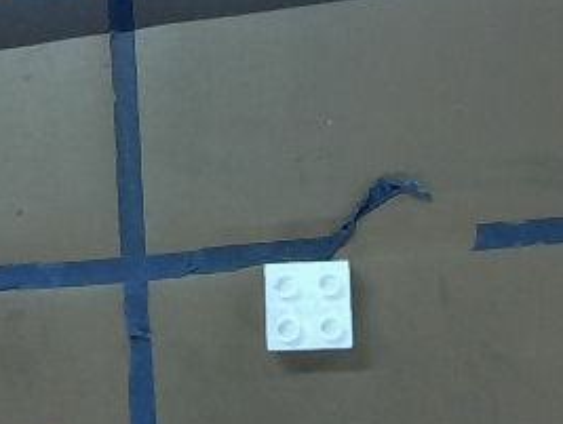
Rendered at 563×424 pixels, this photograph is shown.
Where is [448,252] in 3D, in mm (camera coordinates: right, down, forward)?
(65, 15, 385)

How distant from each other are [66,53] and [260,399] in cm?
15.9

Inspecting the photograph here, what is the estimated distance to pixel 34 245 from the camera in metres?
0.39

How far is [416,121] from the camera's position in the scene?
390 millimetres

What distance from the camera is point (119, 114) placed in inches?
15.62

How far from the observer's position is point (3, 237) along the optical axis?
1.297 ft

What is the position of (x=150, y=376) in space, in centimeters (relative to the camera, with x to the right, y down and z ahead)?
(-5.0, 6.3, 38.8)

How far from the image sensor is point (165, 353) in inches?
15.28

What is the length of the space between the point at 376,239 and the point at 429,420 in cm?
7.1

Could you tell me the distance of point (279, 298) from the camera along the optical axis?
0.37 m

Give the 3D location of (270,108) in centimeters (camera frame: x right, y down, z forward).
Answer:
(-0.4, -4.2, 39.4)

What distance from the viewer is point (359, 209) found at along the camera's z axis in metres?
0.39

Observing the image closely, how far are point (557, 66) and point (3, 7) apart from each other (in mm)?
229

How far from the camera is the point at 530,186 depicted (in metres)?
0.39

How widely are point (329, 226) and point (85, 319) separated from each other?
0.336 ft

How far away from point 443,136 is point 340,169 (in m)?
0.04

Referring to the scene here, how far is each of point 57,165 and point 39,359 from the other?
76 millimetres

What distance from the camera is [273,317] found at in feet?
1.21
